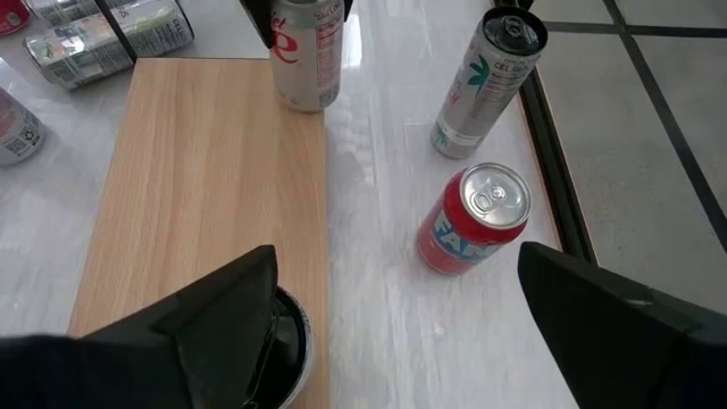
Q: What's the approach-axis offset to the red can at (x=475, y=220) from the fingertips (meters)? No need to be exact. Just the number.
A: 0.15
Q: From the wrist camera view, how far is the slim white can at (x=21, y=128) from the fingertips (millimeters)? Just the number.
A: 425
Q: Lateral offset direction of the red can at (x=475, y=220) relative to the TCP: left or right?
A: right
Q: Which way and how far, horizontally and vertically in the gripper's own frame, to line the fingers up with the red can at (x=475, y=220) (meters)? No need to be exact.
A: 0.07 to the right / 0.05 down
